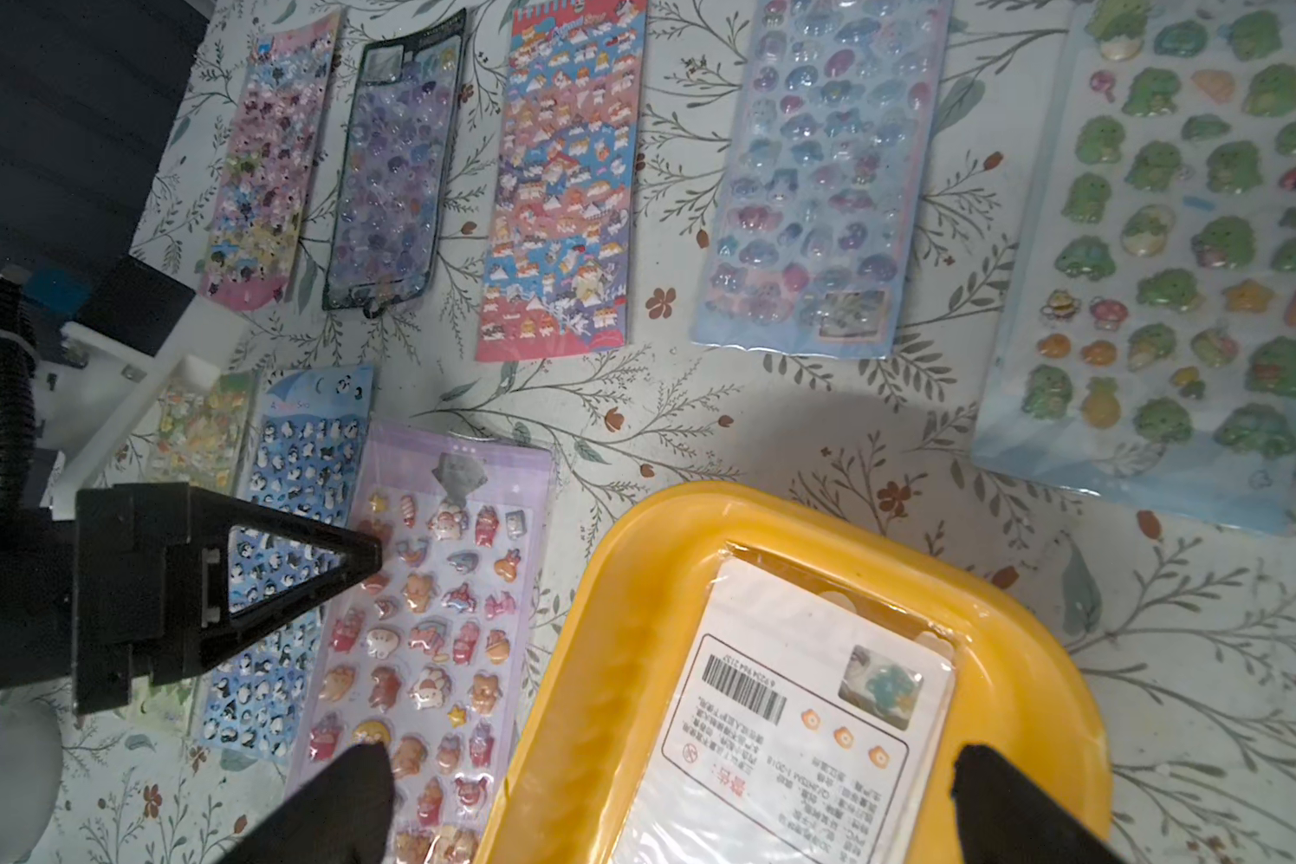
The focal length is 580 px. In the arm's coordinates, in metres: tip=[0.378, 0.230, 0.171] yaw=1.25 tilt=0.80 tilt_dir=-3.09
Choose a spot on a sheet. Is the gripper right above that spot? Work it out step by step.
Sheet: pixel (806, 748)
Where the gripper would land: (811, 687)
Offset right in the image ≈ -0.003 m
Offset up in the image ≈ -0.021 m
Image right, in the arm's axes = (cos(yaw), sin(yaw)) = (cos(1.25), sin(1.25)) = (0.315, 0.949)
Image up, in the arm's axes = (-sin(yaw), cos(yaw)) = (-0.949, 0.315)
Move = offset right × image right + offset up × image up = -0.003 × (0.315, 0.949) + (-0.021) × (-0.949, 0.315) = (0.019, -0.009) m
New position = tip + move = (0.378, 0.230) + (0.019, -0.009) = (0.397, 0.221) m
Length of the move = √(0.019² + (-0.009)²) = 0.021 m
Lined up (within 0.02 m)? 0.021 ≥ 0.02, so no
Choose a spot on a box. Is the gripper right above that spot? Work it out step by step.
Box: pixel (644, 548)
Where the gripper would land: (811, 687)
Offset right in the image ≈ -0.055 m
Offset up in the image ≈ 0.047 m
Image right, in the arm's axes = (cos(yaw), sin(yaw)) = (cos(1.25), sin(1.25)) = (0.315, 0.949)
Image up, in the arm's axes = (-sin(yaw), cos(yaw)) = (-0.949, 0.315)
Move = offset right × image right + offset up × image up = -0.055 × (0.315, 0.949) + 0.047 × (-0.949, 0.315) = (-0.062, -0.037) m
New position = tip + move = (0.378, 0.230) + (-0.062, -0.037) = (0.316, 0.193) m
Length of the move = √((-0.062)² + (-0.037)²) = 0.072 m
Lined up (within 0.02 m)? 0.072 ≥ 0.02, so no
